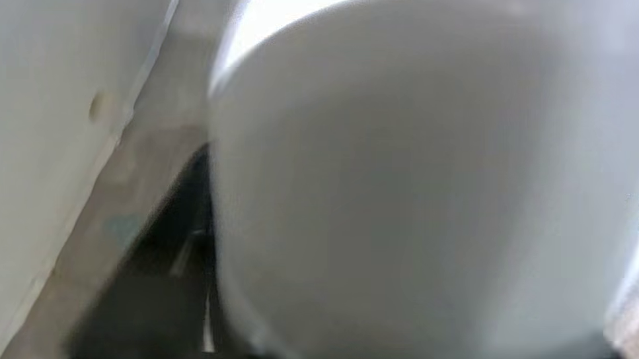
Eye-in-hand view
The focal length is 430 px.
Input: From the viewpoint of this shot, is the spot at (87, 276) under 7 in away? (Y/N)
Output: N
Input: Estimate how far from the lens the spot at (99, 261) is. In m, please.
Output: The camera is 0.249 m from the spot at (99, 261).
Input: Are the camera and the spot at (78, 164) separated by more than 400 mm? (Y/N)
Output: N
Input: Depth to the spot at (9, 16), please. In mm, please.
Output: Estimated at 158 mm.
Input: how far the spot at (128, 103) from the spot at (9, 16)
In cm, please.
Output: I get 11.9 cm.
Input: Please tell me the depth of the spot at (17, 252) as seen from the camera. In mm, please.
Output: Roughly 212 mm from the viewpoint.
